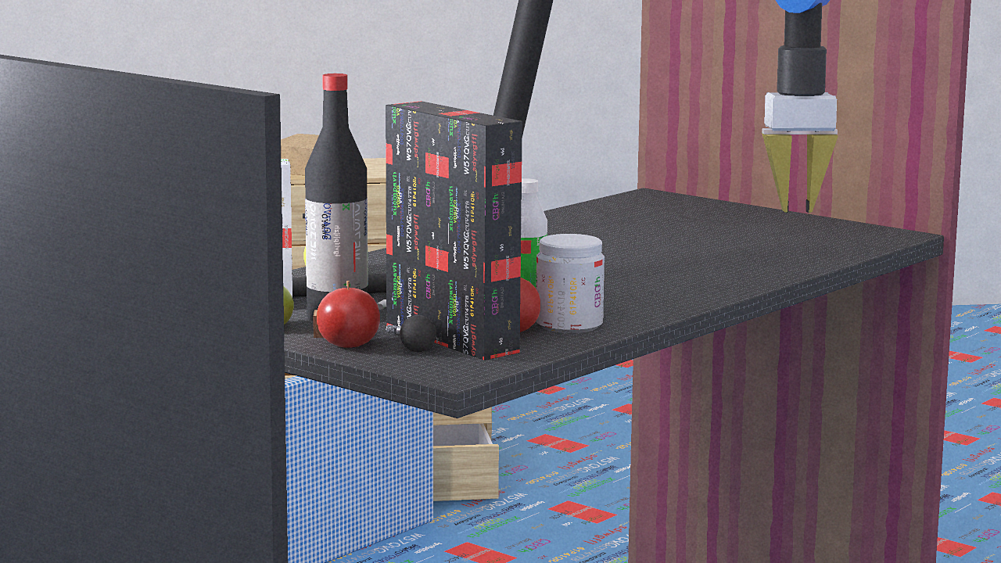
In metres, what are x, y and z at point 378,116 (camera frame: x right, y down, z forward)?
(-0.349, -0.472, 5.756)

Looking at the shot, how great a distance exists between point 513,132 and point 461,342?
0.256 metres

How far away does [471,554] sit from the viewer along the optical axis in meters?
4.084

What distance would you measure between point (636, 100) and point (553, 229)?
288.4cm

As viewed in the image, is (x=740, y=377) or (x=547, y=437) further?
(x=547, y=437)

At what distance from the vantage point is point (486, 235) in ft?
7.485

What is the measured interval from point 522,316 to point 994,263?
158.01 inches

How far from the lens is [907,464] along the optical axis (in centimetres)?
311.4

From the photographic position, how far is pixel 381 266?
277.5cm

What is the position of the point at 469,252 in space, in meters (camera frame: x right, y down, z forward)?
(-0.035, -0.034, 2.307)

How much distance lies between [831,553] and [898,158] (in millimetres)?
657

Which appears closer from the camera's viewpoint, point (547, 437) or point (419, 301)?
point (419, 301)

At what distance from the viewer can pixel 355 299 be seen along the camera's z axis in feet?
7.666

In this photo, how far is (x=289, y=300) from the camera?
242.7 centimetres

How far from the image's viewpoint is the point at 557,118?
583.2cm

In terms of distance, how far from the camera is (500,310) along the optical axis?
2315mm

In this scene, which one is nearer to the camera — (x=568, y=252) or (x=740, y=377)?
(x=568, y=252)

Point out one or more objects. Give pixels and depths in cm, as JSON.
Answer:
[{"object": "box", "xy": [454, 225], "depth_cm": 232.2}, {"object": "jar", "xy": [570, 283], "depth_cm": 241.6}]
